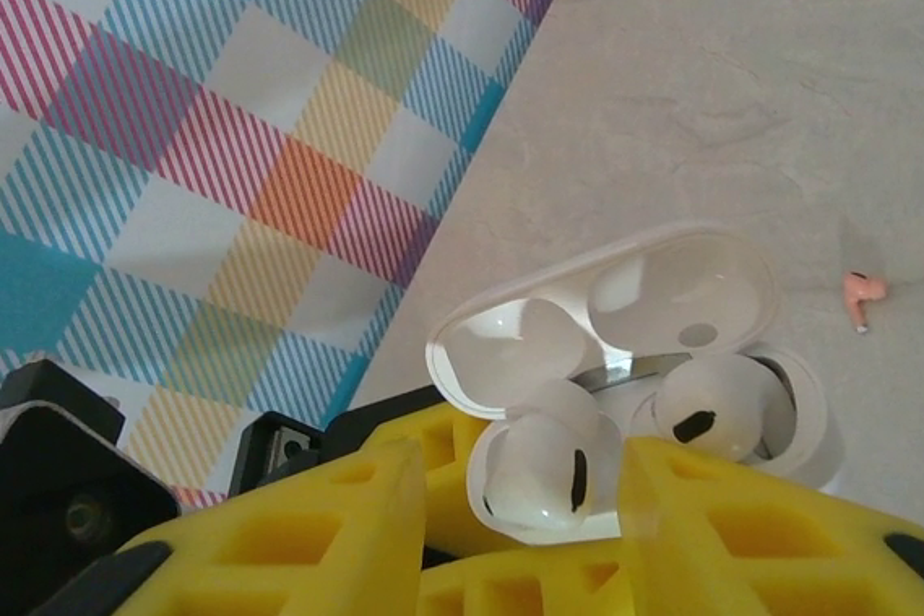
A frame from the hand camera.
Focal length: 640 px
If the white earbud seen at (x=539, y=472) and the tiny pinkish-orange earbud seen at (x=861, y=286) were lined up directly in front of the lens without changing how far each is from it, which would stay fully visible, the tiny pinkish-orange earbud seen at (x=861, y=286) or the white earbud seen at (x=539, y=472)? The white earbud.
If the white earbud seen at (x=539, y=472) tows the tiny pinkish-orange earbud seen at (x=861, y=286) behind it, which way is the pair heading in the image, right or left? Left.
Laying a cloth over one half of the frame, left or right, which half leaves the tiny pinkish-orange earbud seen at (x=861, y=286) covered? Right.
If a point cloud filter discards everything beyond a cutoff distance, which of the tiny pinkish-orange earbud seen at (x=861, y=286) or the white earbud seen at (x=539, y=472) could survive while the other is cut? The white earbud.
